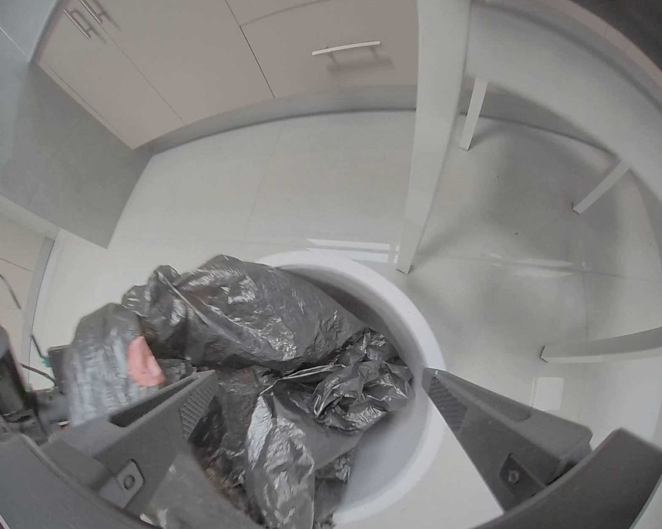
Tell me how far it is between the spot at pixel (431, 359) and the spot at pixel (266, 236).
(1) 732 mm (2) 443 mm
2
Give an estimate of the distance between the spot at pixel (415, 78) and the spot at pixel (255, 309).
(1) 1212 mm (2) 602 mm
2
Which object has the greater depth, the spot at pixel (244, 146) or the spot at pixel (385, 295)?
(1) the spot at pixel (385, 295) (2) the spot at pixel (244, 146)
2
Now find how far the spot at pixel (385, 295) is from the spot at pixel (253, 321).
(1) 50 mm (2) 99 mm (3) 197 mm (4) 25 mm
2
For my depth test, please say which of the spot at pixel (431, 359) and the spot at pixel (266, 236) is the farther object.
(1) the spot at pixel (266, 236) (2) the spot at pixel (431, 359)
1
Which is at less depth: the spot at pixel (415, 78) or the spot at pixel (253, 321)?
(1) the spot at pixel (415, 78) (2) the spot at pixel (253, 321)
2
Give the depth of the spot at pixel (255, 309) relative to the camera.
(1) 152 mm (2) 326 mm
1
